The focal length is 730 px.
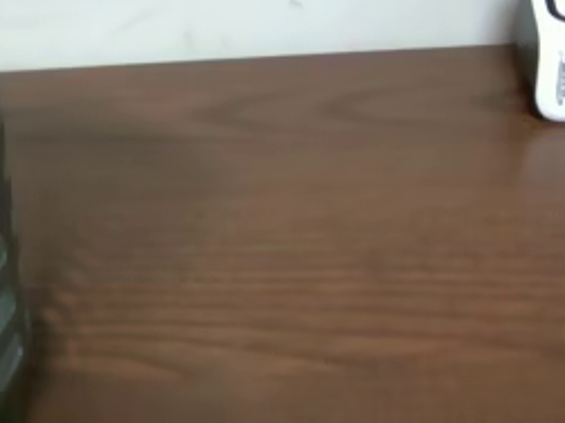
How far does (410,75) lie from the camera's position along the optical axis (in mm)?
561

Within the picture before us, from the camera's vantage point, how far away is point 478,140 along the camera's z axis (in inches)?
18.75

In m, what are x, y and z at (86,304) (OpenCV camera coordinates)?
(-0.097, 0.046, 0.361)

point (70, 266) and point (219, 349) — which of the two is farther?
point (70, 266)

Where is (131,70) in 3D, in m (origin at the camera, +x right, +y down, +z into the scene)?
(-0.125, -0.116, 0.594)

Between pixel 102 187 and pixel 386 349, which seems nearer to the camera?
pixel 386 349

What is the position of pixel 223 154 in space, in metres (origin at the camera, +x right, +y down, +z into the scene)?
(-0.039, -0.038, 0.477)

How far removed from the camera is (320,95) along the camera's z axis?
1.765ft

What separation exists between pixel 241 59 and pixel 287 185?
0.649 feet

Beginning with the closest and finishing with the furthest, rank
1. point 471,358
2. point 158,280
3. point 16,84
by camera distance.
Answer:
point 471,358 < point 158,280 < point 16,84

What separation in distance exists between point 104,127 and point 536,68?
0.297 meters

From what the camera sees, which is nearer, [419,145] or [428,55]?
[419,145]

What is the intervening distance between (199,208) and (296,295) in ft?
0.315

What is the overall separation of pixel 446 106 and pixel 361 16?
0.402 feet

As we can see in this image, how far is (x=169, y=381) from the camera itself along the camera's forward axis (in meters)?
0.319

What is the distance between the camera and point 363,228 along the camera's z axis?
40.4cm

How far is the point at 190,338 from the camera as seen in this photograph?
340 millimetres

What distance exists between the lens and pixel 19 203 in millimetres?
439

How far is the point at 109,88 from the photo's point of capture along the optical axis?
1.862 ft

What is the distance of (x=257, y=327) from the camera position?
0.344 m

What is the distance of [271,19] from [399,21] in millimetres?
104

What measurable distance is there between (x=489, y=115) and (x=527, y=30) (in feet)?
0.245

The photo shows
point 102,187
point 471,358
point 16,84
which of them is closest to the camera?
point 471,358
